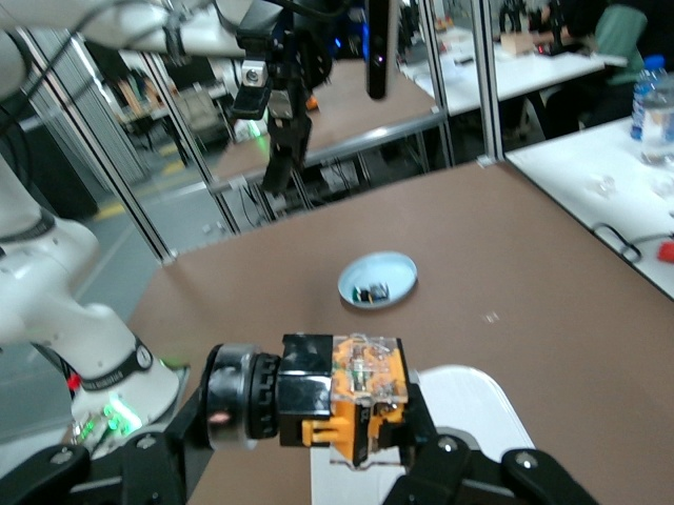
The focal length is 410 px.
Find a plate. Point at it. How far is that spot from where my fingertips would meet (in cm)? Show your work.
Where the fingertips would meet: pixel (312, 402), depth ~ 16.4 cm
Plate: pixel (392, 268), depth ~ 95.5 cm
Ahead = object depth - fingertip depth = 95.5 - 16.4 = 79.1 cm
Right of the fingertips ~ 13.4 cm
Down from the fingertips ~ -2.6 cm
Distance = sqrt(ahead**2 + right**2 + down**2) = sqrt(79.1**2 + 13.4**2 + (-2.6)**2) = 80.3 cm
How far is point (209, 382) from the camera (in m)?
0.129
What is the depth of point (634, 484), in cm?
49.2
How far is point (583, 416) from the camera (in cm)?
57.3
